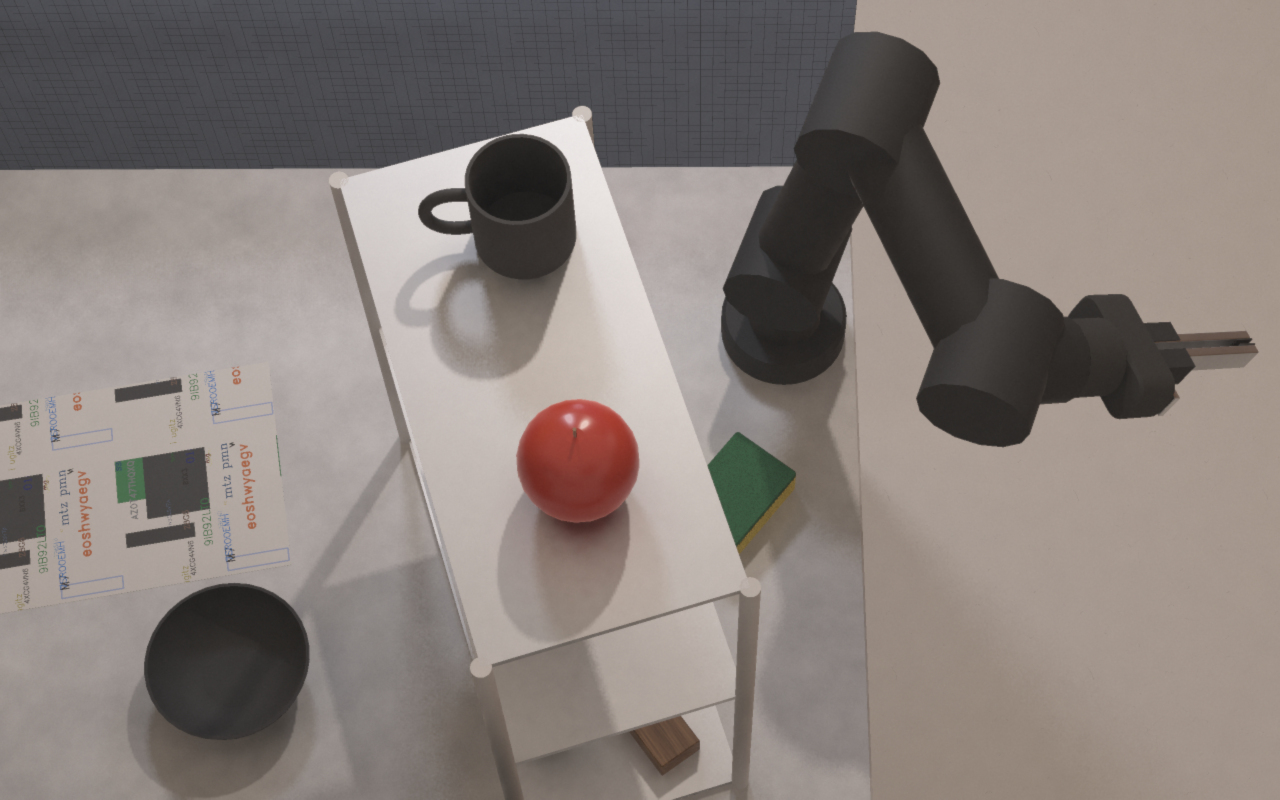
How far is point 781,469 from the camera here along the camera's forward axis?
6.644ft

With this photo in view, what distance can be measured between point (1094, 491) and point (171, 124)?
53.13 inches

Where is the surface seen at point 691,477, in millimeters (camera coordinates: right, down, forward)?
(36, 54, 1573)

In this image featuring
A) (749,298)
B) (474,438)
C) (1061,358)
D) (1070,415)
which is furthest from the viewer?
(1070,415)

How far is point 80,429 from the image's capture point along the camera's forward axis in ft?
6.88

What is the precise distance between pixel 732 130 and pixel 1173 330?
0.75m

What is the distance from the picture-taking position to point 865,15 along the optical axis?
342.1cm

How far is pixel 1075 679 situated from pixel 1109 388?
1257mm

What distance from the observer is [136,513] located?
6.750ft

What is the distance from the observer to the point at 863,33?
5.757ft

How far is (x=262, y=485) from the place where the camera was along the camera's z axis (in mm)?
2067

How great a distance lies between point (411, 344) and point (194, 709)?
50.8 cm

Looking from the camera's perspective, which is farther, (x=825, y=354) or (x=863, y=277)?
(x=863, y=277)

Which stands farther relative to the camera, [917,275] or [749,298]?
[749,298]

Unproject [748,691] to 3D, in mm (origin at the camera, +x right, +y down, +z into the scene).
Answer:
(82, 221, 1705)

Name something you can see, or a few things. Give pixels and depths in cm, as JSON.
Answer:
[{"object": "bowl", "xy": [226, 661], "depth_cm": 198.7}]

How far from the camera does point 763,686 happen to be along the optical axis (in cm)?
196.9

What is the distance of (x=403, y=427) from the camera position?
2.05m
